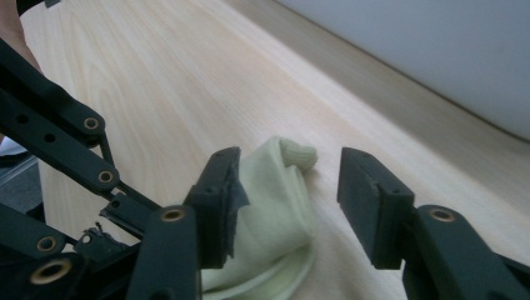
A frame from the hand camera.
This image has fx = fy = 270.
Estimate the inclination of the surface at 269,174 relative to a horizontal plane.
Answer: 24°.
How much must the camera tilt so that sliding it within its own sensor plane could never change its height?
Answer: 34°.
